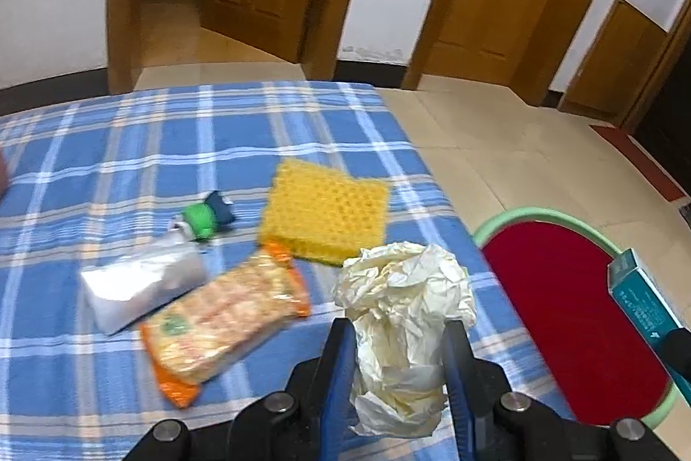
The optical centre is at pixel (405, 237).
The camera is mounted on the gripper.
(1) so where's the yellow honeycomb sponge relative to the camera? x, y, z please, in inches, axes x right, y down, z forward.
Solution: (-2.0, -0.6, 9.5)
(2) Assuming the axes x right, y down, z forward, what is the location of the orange snack packet in inches relative to the camera?
Solution: (-3.5, 1.6, 6.6)
(3) Along the camera axes (x right, y down, z forward), how far is the crumpled cream paper ball from the camera in each direction? Give signed values in inches.
Solution: (0.0, 0.9, 4.5)
(4) Estimate where the silver pouch is relative to the camera in 3D, returning x, y, z in inches with axes x right, y down, z forward.
Solution: (-5.2, 1.0, 6.2)
